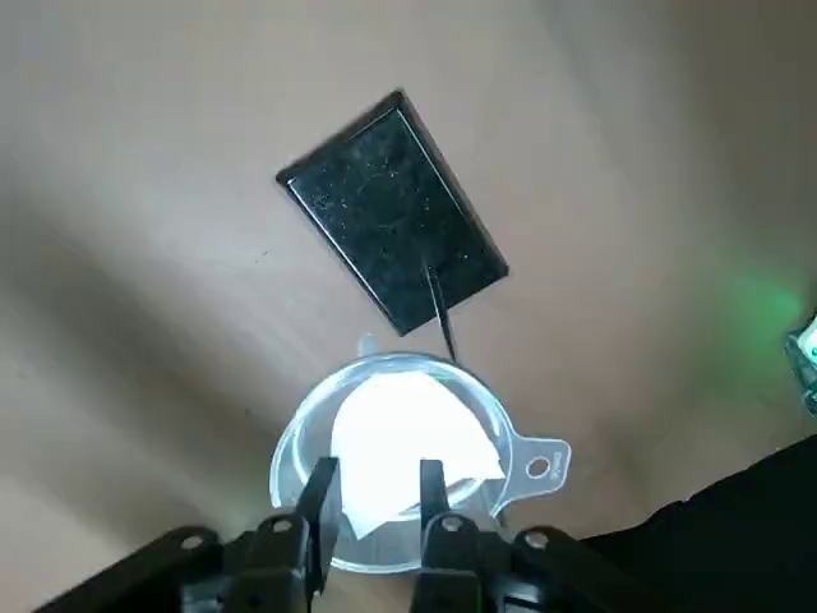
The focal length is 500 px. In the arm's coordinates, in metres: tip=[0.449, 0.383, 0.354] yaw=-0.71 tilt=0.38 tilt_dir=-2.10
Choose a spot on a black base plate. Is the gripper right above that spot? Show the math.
Black base plate: pixel (375, 188)
Where the gripper would land: (382, 457)
Offset right in the image ≈ 0.001 m
Offset up in the image ≈ 0.006 m
Image right, in the arm's axes = (cos(yaw), sin(yaw)) = (cos(-0.71), sin(-0.71)) = (0.758, -0.652)
Image up, in the arm's axes = (-sin(yaw), cos(yaw)) = (0.652, 0.758)
Move = offset right * image right + offset up * image up = 0.001 * (0.758, -0.652) + 0.006 * (0.652, 0.758) = (0.005, 0.004) m
Target = tip + move = (0.449, 0.383) + (0.005, 0.004) = (0.454, 0.387) m
Length of the move = sqrt(0.005^2 + 0.004^2) = 0.006 m
Lined up (within 0.02 m)? 0.006 < 0.02, so yes
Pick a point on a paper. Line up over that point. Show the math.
Paper: pixel (401, 418)
Where the gripper would land: (382, 457)
Offset right in the image ≈ 0.007 m
Offset up in the image ≈ 0.010 m
Image right, in the arm's axes = (cos(yaw), sin(yaw)) = (cos(-0.71), sin(-0.71)) = (0.758, -0.652)
Image up, in the arm's axes = (-sin(yaw), cos(yaw)) = (0.652, 0.758)
Move = offset right * image right + offset up * image up = 0.007 * (0.758, -0.652) + 0.010 * (0.652, 0.758) = (0.012, 0.003) m
Target = tip + move = (0.449, 0.383) + (0.012, 0.003) = (0.461, 0.386) m
Length of the move = sqrt(0.012^2 + 0.003^2) = 0.012 m
Already lined up (within 0.02 m)? 0.012 < 0.02, so yes
